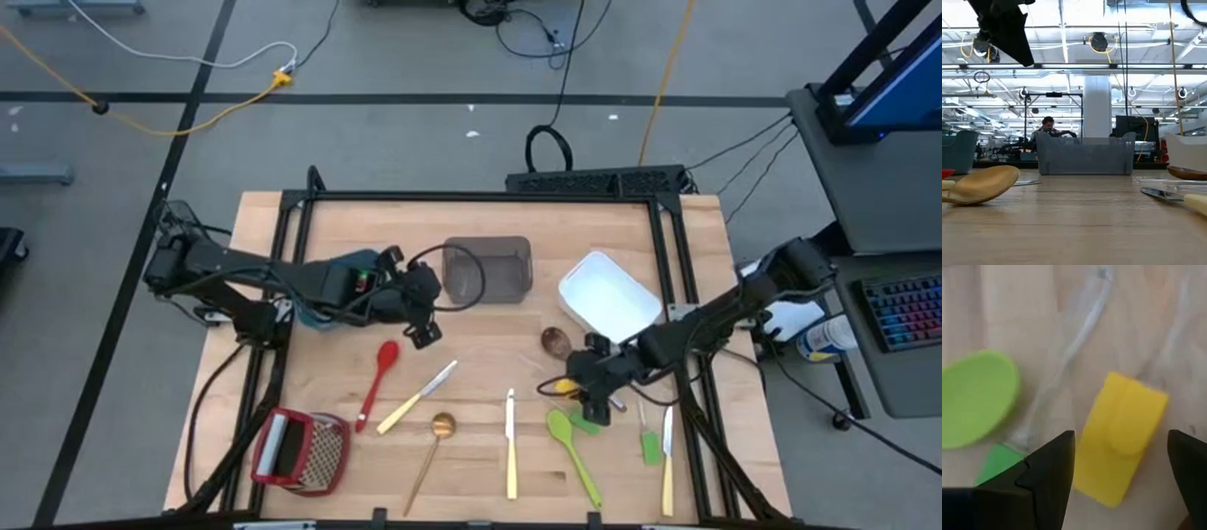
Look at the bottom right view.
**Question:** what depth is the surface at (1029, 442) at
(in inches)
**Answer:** 5.1 in

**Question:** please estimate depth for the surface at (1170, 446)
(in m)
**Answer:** 0.101 m

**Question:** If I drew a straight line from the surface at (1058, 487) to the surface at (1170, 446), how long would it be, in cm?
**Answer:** 5.3 cm

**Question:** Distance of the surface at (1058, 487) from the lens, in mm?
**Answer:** 79 mm

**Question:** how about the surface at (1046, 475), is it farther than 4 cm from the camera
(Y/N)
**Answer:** Y

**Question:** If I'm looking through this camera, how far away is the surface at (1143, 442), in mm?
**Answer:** 109 mm

